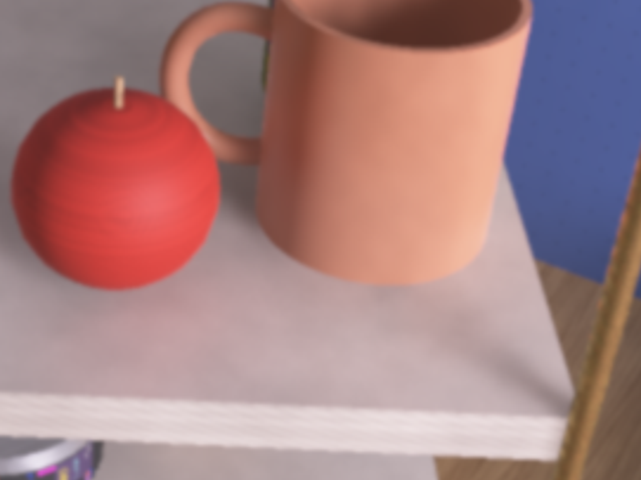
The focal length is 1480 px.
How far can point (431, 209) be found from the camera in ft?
1.57

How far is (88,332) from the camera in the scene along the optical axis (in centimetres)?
45.8

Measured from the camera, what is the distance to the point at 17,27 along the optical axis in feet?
2.01

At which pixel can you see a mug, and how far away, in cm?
(374,117), 45.7 cm

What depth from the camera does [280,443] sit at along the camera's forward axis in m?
0.45
